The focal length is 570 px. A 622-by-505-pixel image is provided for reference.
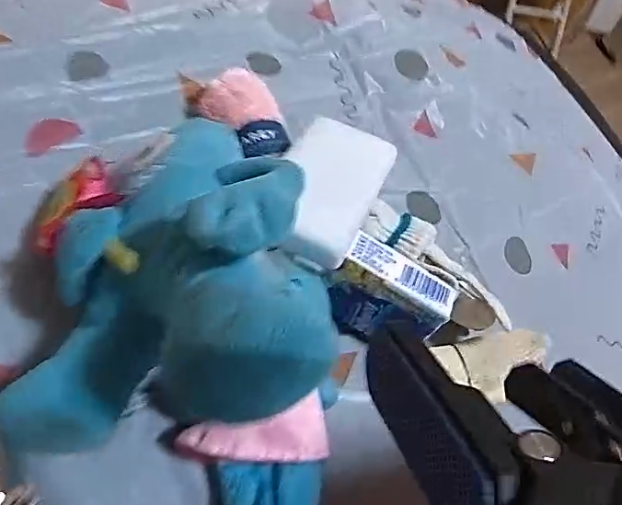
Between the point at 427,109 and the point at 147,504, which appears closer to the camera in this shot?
the point at 147,504

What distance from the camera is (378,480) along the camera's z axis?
11.73 inches

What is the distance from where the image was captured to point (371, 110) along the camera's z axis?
1.468 ft

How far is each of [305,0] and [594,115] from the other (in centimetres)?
40.2

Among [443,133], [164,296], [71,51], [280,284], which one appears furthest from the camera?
[443,133]

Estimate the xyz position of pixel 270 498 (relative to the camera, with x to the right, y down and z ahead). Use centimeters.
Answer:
(-1.2, 11.5, 24.9)

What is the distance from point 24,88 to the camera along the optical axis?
32.4cm

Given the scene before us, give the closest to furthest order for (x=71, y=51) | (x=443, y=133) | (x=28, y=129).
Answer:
(x=28, y=129), (x=71, y=51), (x=443, y=133)

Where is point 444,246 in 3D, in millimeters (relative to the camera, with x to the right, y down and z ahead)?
(98, -2, 404)

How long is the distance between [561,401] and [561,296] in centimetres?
25.4

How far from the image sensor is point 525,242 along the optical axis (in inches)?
17.55

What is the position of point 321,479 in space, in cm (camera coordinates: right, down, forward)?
(1.2, 12.1, 28.7)

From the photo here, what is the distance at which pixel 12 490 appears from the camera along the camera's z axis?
146 mm

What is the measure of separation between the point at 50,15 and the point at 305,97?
208 millimetres

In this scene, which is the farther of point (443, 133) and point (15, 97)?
point (443, 133)

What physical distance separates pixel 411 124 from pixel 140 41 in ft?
0.749

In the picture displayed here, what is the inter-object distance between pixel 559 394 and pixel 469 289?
0.135 meters

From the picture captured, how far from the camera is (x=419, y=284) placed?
310mm

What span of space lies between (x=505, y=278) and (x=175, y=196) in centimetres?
28.0

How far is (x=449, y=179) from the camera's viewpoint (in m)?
0.445

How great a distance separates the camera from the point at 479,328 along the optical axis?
1.138 ft

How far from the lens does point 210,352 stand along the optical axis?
16.4cm

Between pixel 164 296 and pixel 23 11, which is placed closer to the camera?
pixel 164 296
